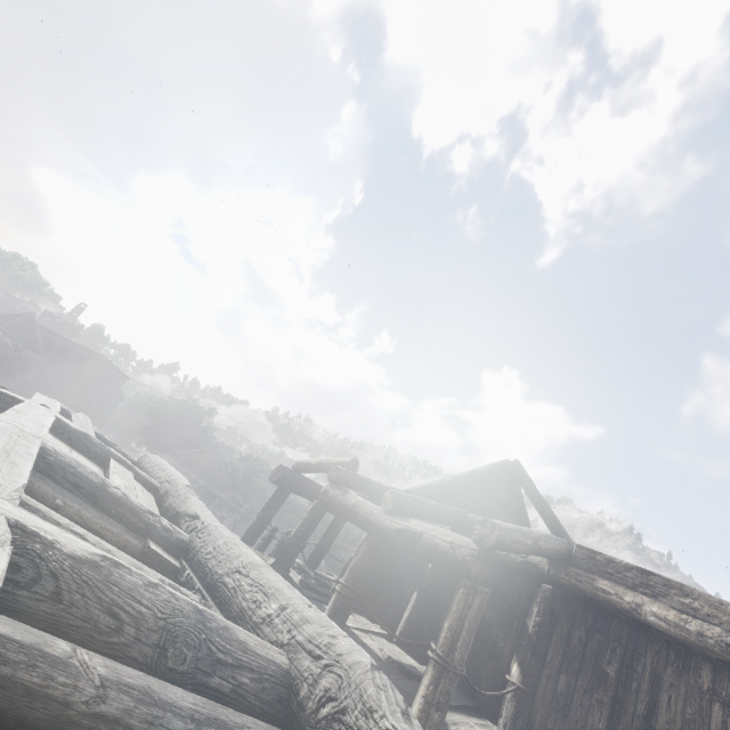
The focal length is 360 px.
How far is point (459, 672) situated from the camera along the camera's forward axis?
4.75 meters

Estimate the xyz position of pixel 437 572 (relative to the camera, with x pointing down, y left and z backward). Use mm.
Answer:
(4511, -1578, -7953)

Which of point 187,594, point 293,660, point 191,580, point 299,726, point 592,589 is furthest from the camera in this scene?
point 592,589

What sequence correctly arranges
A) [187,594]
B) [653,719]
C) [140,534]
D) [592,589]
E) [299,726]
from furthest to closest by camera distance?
[592,589]
[653,719]
[140,534]
[187,594]
[299,726]

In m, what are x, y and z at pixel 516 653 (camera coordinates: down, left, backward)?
(4.89, -2.57, -6.20)

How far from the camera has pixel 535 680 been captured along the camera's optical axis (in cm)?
581

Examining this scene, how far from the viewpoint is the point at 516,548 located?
5633 millimetres

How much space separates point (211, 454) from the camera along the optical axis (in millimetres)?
42094

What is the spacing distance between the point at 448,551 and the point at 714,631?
3.56 meters

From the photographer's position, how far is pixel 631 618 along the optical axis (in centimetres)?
551

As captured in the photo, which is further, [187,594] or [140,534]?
[140,534]

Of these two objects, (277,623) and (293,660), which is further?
(277,623)

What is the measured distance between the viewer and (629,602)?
5.59m

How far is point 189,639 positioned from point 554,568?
6.68m

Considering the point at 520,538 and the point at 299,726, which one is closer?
the point at 299,726

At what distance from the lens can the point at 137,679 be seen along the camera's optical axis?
1478mm

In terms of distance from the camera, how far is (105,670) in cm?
140

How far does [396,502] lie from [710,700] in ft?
15.7

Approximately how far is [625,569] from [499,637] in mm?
2466

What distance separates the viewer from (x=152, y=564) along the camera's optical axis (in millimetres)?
3396

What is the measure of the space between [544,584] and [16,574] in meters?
7.41

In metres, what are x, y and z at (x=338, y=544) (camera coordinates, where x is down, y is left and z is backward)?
(14.09, 2.10, -28.62)

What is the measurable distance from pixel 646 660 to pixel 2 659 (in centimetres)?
732
